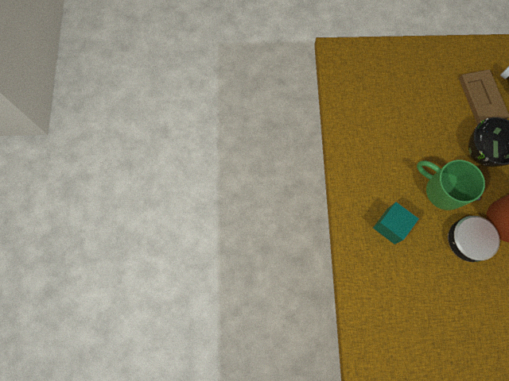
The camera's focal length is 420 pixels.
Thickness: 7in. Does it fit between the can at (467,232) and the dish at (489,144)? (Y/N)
N
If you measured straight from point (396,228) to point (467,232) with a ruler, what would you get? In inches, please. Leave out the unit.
5
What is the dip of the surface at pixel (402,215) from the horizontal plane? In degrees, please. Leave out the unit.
0
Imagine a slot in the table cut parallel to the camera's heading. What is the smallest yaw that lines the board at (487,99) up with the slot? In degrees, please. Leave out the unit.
14
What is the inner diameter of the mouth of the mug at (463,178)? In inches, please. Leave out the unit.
3
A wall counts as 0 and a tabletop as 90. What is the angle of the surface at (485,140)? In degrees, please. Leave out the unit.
90
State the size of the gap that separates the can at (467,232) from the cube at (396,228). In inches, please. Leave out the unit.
3
